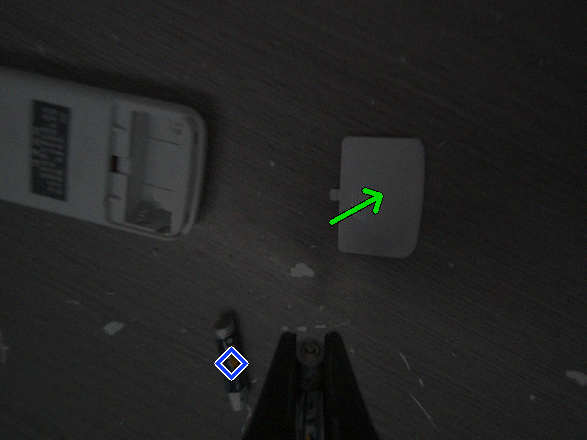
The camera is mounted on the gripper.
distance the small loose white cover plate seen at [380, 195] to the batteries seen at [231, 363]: 4.1 in.
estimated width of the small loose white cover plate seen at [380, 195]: 1.6 in.
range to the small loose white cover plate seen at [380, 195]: 5.0 in.
